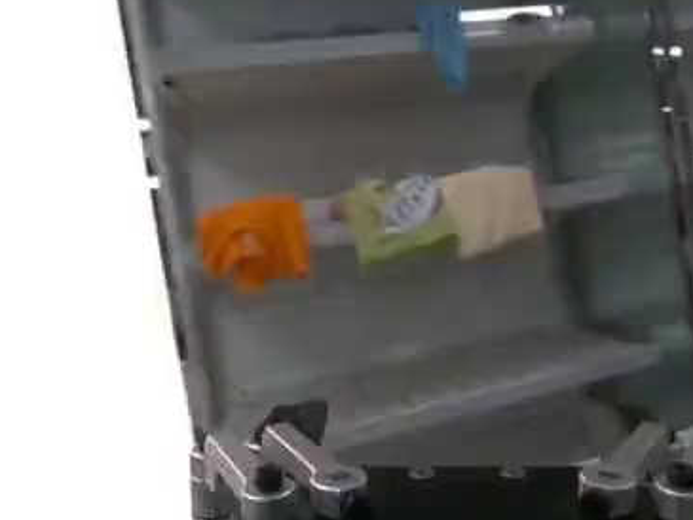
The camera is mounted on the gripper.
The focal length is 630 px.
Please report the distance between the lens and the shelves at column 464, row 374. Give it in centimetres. 129.7
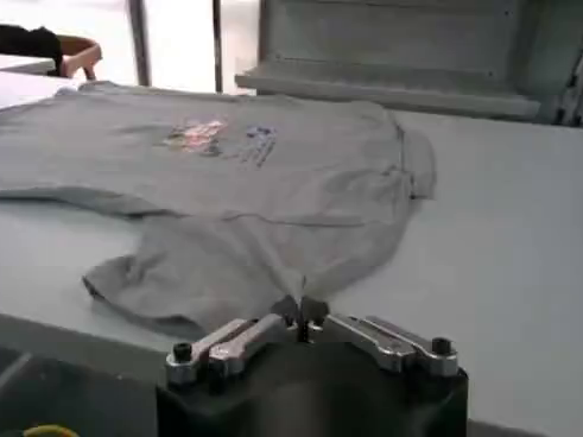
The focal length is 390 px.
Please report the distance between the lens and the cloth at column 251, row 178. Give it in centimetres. 39.2
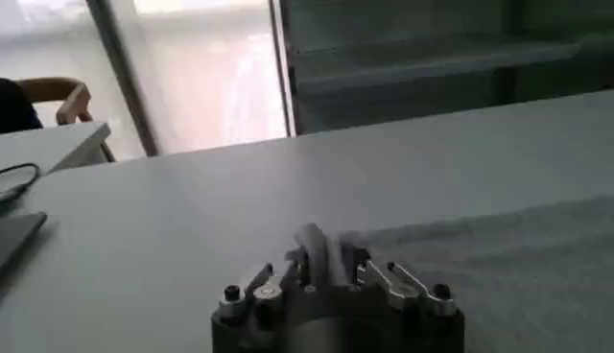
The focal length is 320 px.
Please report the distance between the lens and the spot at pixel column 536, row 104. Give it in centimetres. 39.2
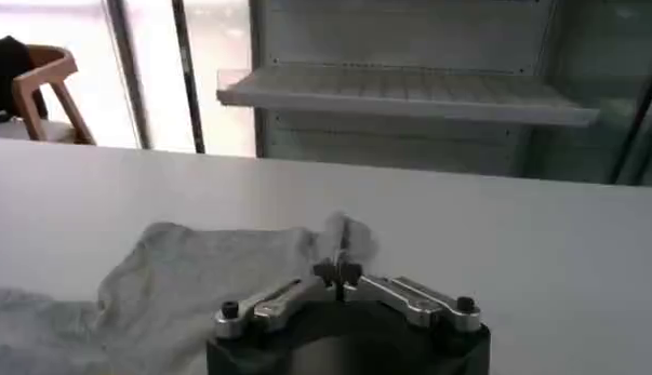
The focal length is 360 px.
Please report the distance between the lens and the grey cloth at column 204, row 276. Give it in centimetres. 21.6
